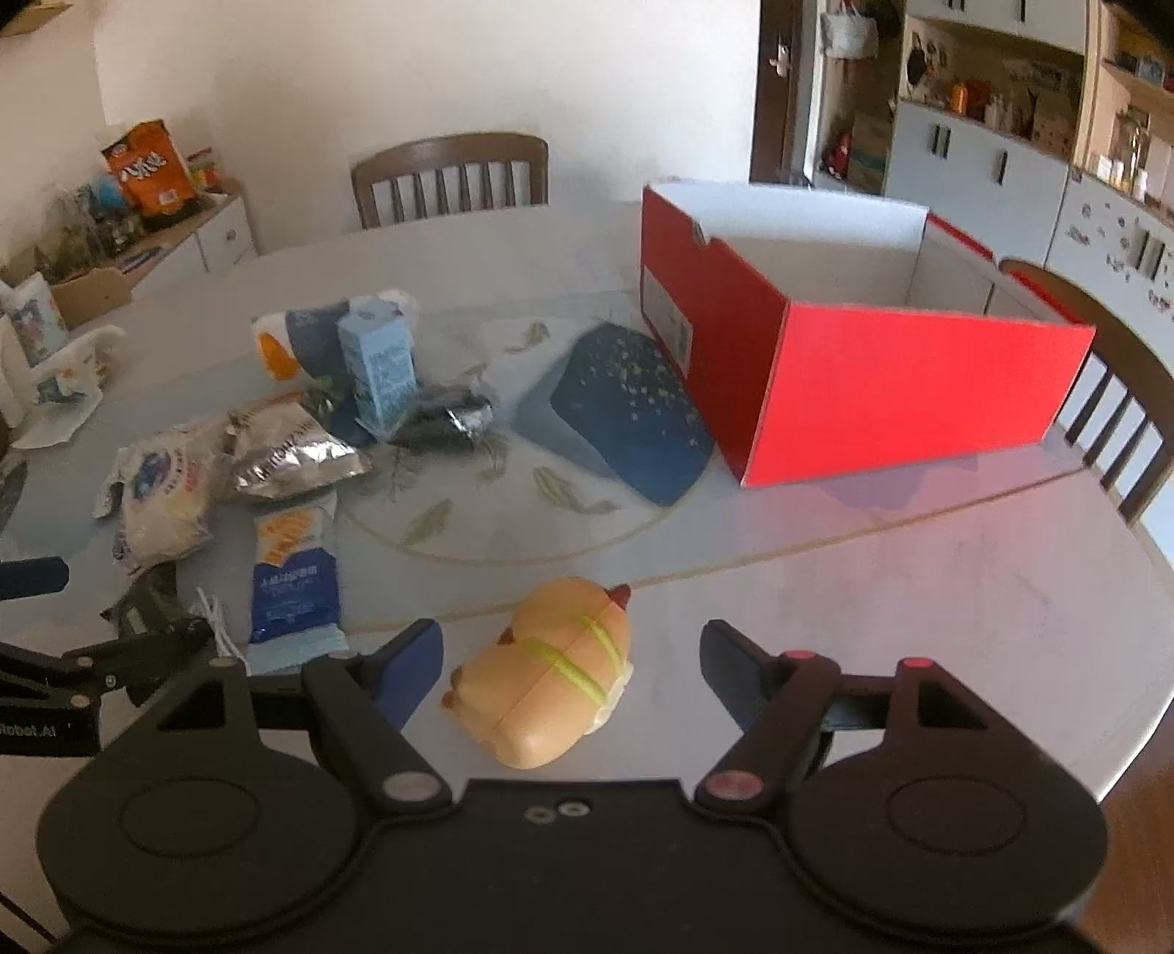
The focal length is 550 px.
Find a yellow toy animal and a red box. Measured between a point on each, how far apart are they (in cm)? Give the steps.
Yellow toy animal: at (556, 674), depth ≈ 16.3 cm
Red box: at (833, 332), depth ≈ 21.1 cm
Difference across the image ≈ 17.3 cm
Depth difference = 21.1 - 16.3 = 4.8 cm
Distance = √(difference across the image² + depth difference²) = √(17.3² + 4.8²) = 18.0 cm
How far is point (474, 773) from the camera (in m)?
0.182
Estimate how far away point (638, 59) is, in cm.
96.8
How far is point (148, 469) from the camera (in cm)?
23.3
